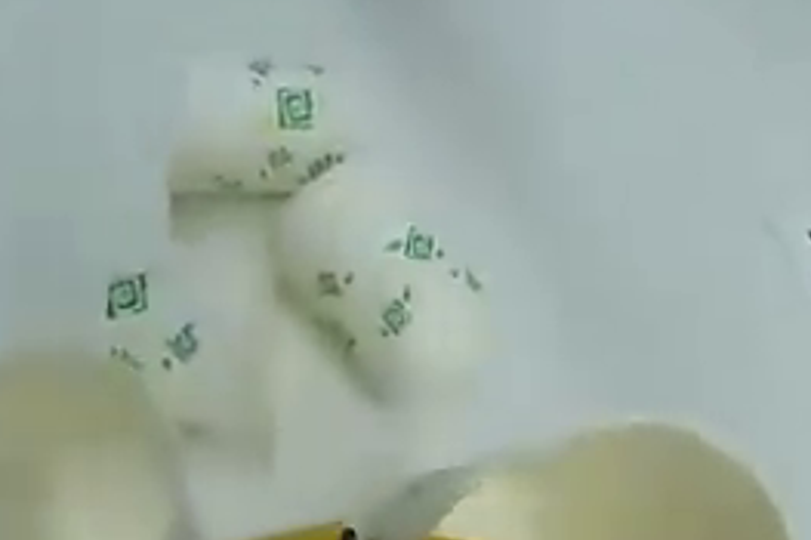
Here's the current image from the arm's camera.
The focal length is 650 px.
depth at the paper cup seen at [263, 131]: 26.6 cm
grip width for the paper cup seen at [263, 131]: 6.9 cm
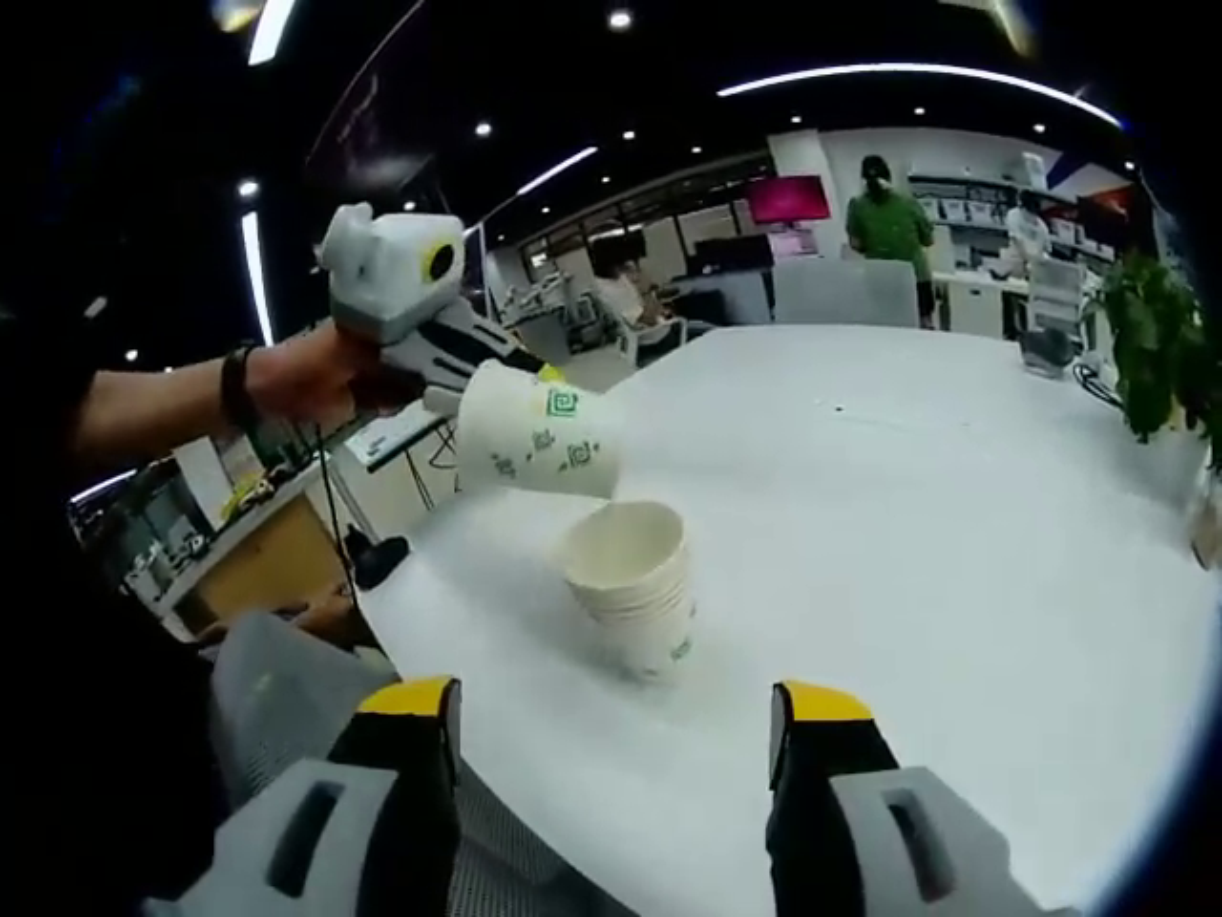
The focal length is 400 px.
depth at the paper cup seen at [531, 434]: 19.5 cm
